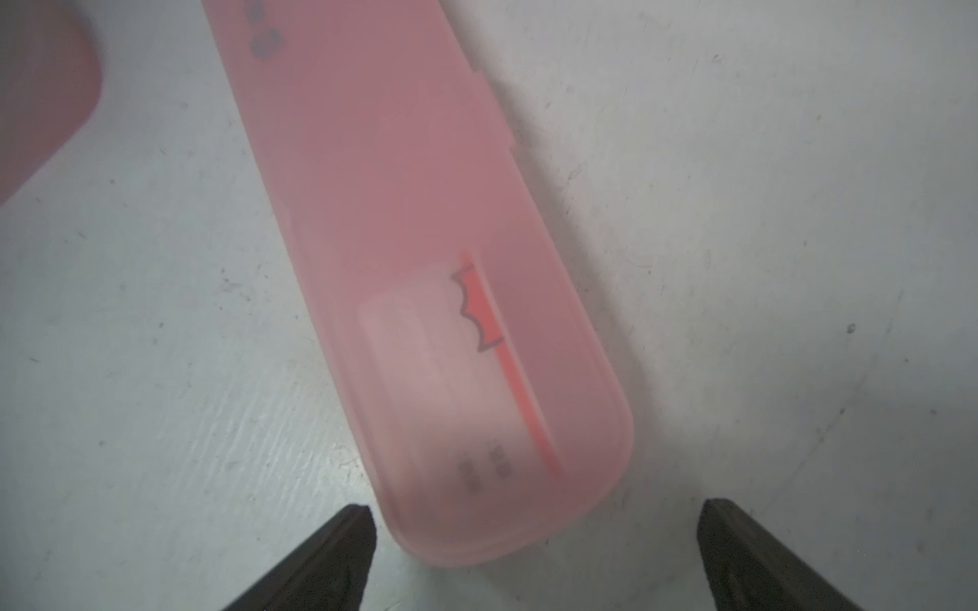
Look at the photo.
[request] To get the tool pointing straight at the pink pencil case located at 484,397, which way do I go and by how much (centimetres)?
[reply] 1.1 to the left, 1.7 up
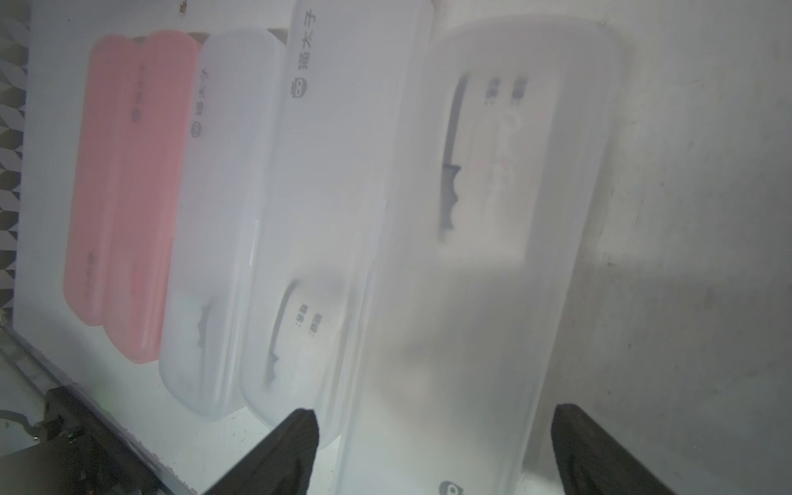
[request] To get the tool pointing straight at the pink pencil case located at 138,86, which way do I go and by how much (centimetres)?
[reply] 20.9 to the left, 10.0 up
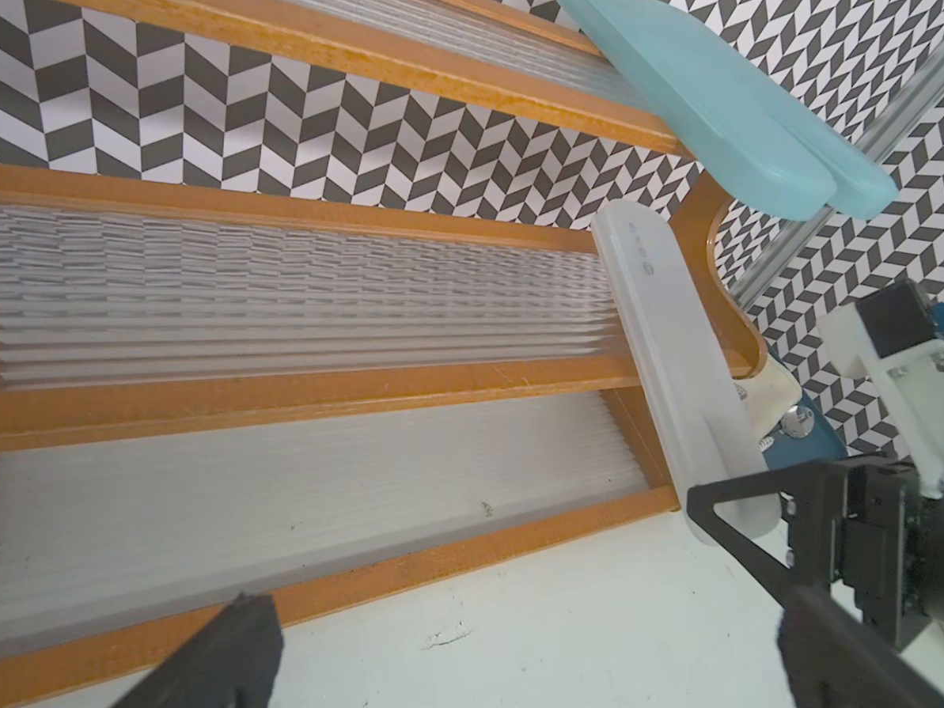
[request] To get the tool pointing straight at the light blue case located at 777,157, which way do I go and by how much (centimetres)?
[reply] 13.0 to the right, 3.2 up
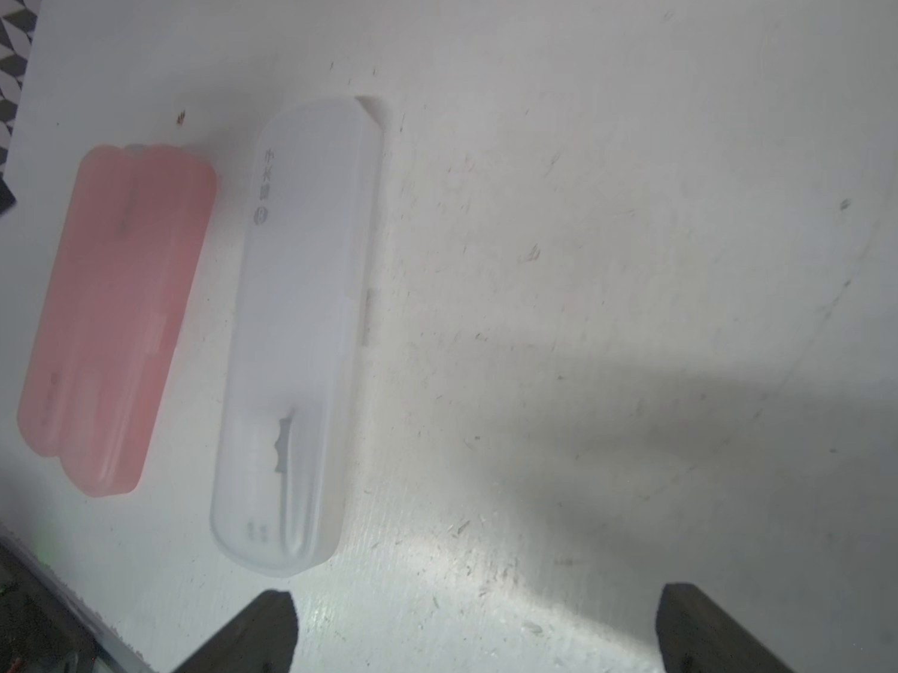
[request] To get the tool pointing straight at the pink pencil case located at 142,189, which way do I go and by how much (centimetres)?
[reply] 19.7 to the left, 6.7 up
